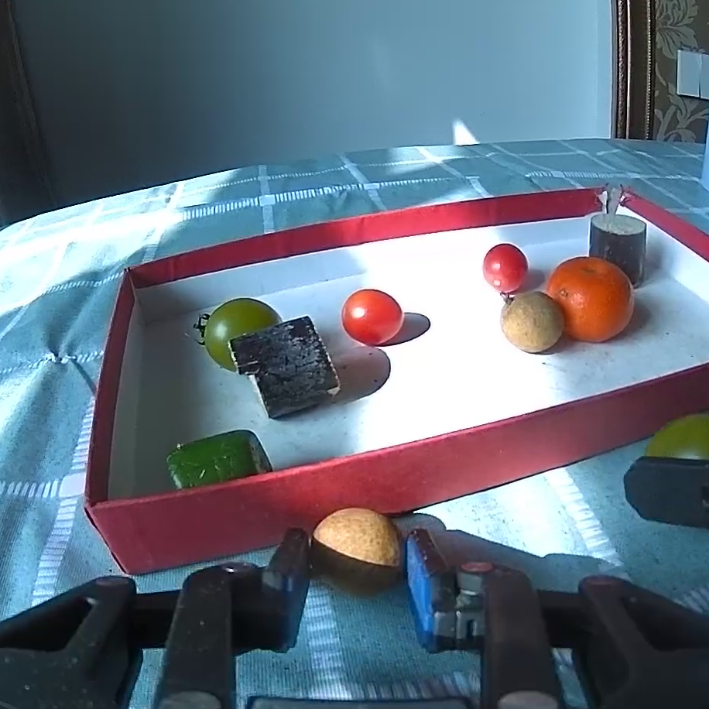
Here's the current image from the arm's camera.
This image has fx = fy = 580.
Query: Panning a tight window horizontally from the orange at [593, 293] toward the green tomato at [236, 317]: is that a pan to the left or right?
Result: Left.
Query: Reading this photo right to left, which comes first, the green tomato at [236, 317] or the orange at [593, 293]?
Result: The orange.
